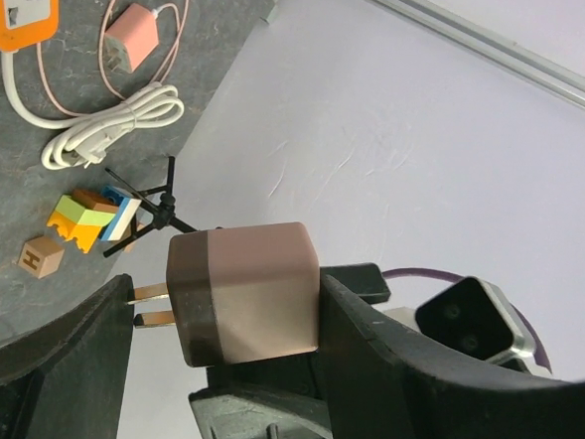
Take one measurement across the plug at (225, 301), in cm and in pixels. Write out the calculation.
True span ≈ 4.3 cm
Edges: (218, 228), (232, 363)
Span in the image = sqrt((232 - 218)^2 + (363 - 228)^2) = 136 px
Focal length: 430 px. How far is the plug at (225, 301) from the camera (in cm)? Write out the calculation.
Depth = focal length * true span / span in the image = 430 * 4.3 / 136 = 13.6 cm
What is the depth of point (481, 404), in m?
0.052
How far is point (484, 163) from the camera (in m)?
0.696
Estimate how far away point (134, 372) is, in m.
0.772
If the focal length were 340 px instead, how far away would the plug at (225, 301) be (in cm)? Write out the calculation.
Depth = focal length * true span / span in the image = 340 * 4.3 / 136 = 10.8 cm
